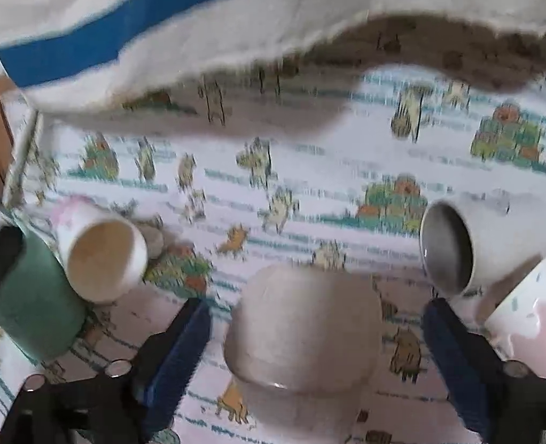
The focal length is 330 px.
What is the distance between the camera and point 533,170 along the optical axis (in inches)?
9.45

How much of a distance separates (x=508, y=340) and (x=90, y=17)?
47.6 cm

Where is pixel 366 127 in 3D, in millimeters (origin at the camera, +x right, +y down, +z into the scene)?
(85, -88, 286)

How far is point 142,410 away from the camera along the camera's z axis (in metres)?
0.066

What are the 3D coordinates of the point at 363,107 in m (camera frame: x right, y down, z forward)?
(0.080, -0.104, 0.276)

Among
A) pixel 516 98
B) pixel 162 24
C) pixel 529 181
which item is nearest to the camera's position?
pixel 162 24

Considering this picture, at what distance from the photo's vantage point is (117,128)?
1.270 feet

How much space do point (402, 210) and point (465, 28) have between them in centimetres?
25.2

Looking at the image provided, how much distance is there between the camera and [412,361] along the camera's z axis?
0.210m

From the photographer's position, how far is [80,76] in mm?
283

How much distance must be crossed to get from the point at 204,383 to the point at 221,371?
16 mm

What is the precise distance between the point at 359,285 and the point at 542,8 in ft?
0.719

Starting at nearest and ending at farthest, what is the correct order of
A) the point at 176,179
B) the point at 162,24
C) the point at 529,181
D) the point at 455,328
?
1. the point at 455,328
2. the point at 162,24
3. the point at 529,181
4. the point at 176,179

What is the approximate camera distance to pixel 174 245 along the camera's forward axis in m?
0.324

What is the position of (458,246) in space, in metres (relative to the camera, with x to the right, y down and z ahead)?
(0.174, 0.024, 0.273)

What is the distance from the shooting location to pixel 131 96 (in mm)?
256

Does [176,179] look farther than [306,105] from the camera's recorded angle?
Yes

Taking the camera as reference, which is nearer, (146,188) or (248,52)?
(248,52)

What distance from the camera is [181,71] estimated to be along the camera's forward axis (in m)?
0.213

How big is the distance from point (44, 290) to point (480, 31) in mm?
533

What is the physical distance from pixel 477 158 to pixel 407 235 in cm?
10.5

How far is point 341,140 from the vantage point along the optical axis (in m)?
0.302
